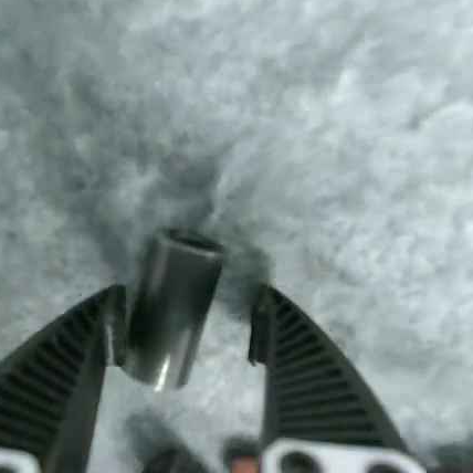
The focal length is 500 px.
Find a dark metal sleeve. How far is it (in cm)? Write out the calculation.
Position in the image: (180, 263)
Endpoints: (147, 383), (193, 233)
Apparent size = sqrt((193 - 147)**2 + (383 - 233)**2) = 157 px
Actual size ~ 3.9 cm
Distance = focal length * actual size / apparent size = 500 * 3.9 / 157 = 12.4 cm
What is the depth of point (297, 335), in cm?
10.5
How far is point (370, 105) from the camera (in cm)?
11.9
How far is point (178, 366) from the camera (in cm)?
12.3
